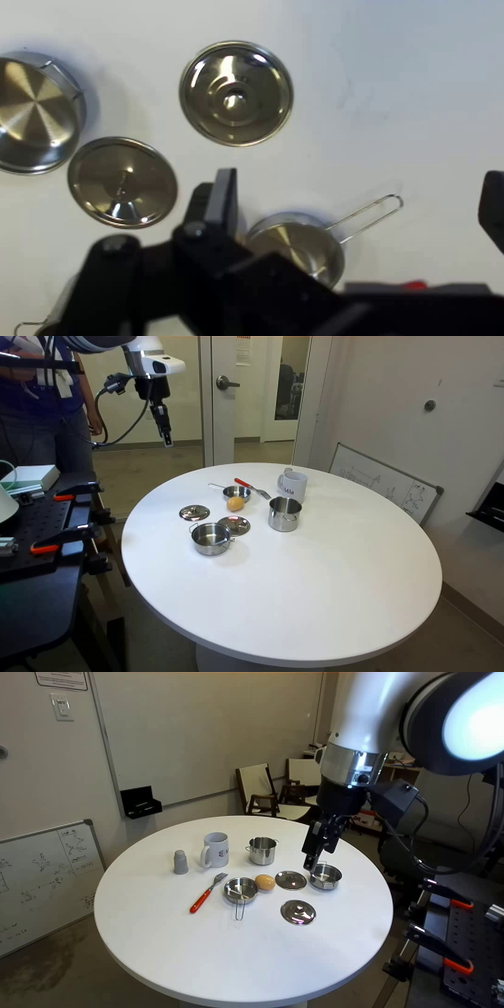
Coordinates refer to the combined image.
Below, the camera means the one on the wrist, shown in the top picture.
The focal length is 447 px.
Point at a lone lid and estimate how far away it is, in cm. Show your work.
Location: (236, 94)
Edge pixels: (196, 130), (277, 57)
Size in the image = sqrt((277 - 196)^2 + (130 - 57)^2) = 109 px
Physical size ≈ 9.1 cm
Distance = focal length * physical size / size in the image = 447 * 9.1 / 109 = 37.3 cm
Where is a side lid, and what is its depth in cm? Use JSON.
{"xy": [122, 183], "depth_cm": 40.1}
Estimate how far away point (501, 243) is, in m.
0.149
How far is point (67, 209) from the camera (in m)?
0.424
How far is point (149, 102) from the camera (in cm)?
37.0
